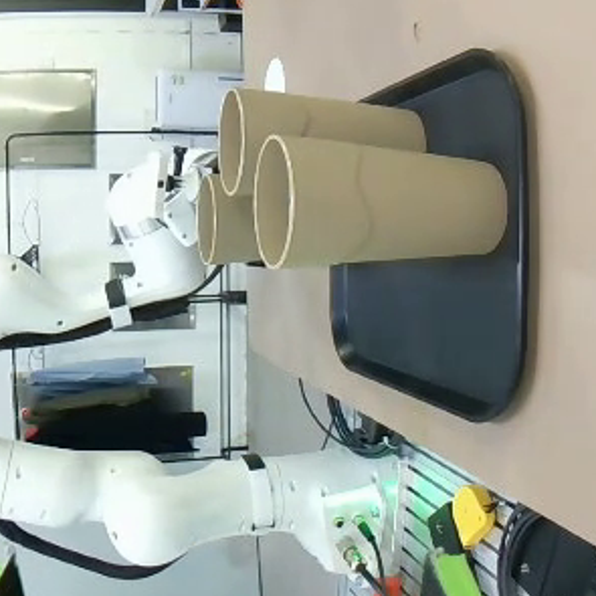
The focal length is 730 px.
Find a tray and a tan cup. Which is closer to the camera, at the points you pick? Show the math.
Tray: at (431, 326), depth ~ 57.6 cm
Tan cup: at (336, 201), depth ~ 42.4 cm
Compare the depths: 42.4 < 57.6
Answer: tan cup
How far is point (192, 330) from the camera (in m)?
4.247
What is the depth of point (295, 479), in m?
0.998
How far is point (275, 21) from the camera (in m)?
0.938
